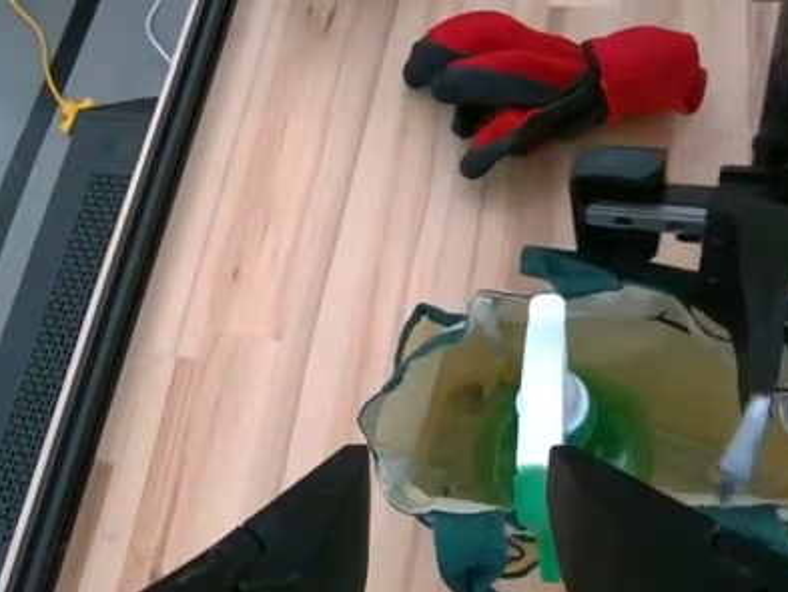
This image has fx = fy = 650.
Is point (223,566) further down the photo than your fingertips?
yes

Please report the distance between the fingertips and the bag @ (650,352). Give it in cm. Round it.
roughly 17 centimeters

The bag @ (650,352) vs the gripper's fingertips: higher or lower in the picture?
higher

